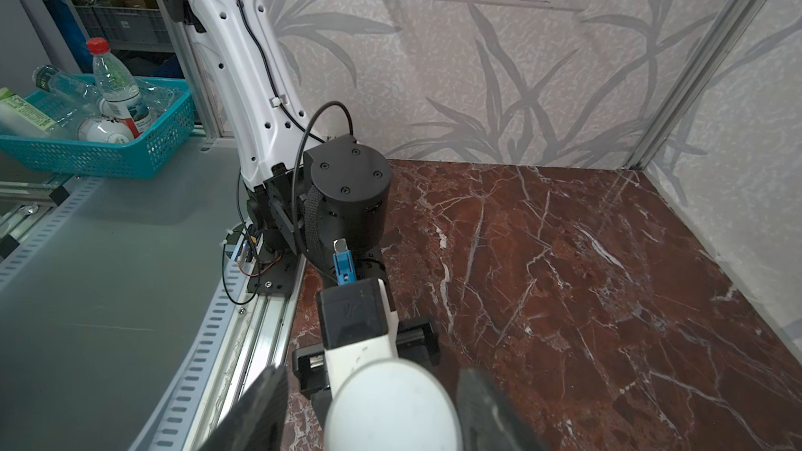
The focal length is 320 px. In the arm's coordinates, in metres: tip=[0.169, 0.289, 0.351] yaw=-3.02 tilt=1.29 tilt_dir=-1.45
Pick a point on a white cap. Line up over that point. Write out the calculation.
White cap: at (391, 417)
Where the gripper would land: (372, 380)
Gap right in the picture ≈ 0.005 m
Gap up in the picture ≈ -0.009 m
Picture right, in the arm's axes = (cos(yaw), sin(yaw)) = (cos(-3.02), sin(-3.02)) = (-0.993, -0.121)
Picture up, in the arm's axes = (-sin(yaw), cos(yaw)) = (0.121, -0.993)
Move = gap right × picture right + gap up × picture up = 0.005 × (-0.993, -0.121) + (-0.009) × (0.121, -0.993) = (-0.006, 0.008) m
New position = tip + move = (0.169, 0.289) + (-0.006, 0.008) = (0.163, 0.297) m
Length of the move = √((-0.006)² + 0.008²) = 0.010 m
Already lined up (within 0.02 m)? 0.010 < 0.02, so yes
